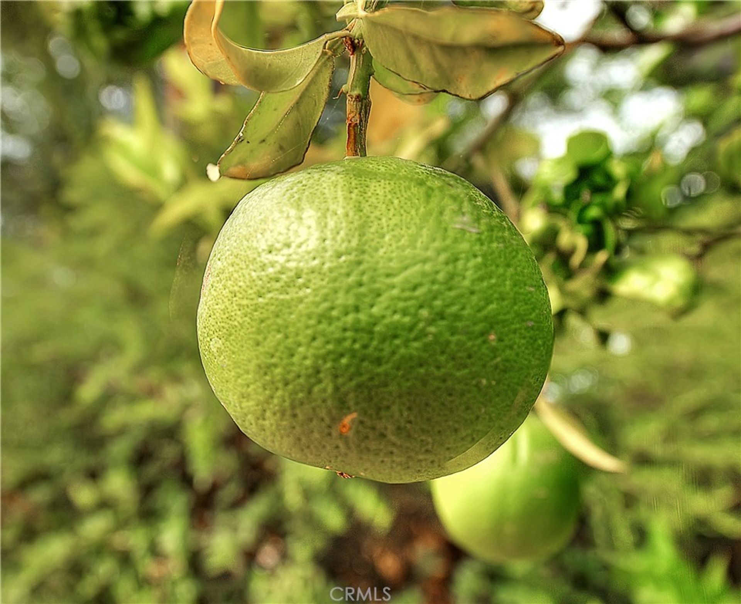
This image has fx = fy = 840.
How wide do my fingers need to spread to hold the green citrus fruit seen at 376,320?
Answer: 2.8 inches
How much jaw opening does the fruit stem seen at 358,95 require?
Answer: 0.2 inches
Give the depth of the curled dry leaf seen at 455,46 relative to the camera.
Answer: 6.3 inches
